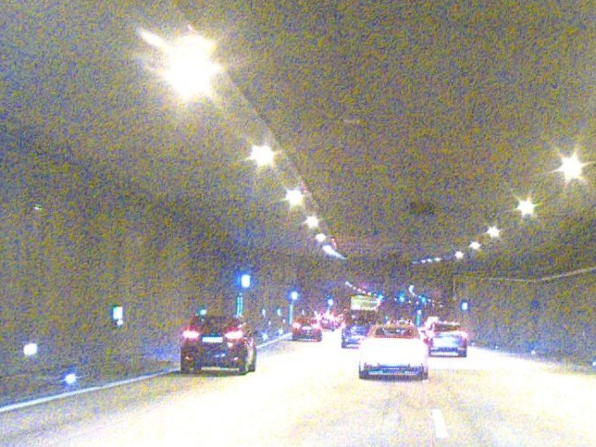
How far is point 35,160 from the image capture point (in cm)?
3346

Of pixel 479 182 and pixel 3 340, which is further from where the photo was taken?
pixel 479 182

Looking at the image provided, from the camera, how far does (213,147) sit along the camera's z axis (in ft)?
114

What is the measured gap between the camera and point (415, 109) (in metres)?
26.5

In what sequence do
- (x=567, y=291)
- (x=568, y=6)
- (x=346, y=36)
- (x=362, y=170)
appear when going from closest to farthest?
(x=568, y=6), (x=346, y=36), (x=362, y=170), (x=567, y=291)

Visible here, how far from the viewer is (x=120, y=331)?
44.3 m

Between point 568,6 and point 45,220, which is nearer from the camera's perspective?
point 568,6

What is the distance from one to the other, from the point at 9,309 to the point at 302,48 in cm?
1267

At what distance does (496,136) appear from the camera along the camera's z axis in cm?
2969

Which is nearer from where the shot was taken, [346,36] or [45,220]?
[346,36]

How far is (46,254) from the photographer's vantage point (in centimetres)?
3472

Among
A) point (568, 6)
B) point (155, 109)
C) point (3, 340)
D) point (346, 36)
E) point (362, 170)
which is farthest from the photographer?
point (362, 170)

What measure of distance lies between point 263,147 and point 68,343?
7.44 meters

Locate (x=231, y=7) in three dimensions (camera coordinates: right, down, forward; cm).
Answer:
(-78, -249, 1865)

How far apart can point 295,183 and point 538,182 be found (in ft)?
24.9

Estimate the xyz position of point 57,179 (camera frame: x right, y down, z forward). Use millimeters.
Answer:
(-5452, -948, 35697)

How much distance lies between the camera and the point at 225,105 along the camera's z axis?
27.4m

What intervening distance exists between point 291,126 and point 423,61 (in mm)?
8526

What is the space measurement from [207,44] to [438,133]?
32.0 ft

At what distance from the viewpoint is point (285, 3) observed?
1812 centimetres

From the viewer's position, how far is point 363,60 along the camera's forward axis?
21.8 m

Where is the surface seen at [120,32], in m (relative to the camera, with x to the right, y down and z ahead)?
(-2.33, -2.42, 20.75)

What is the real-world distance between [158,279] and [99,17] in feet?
104
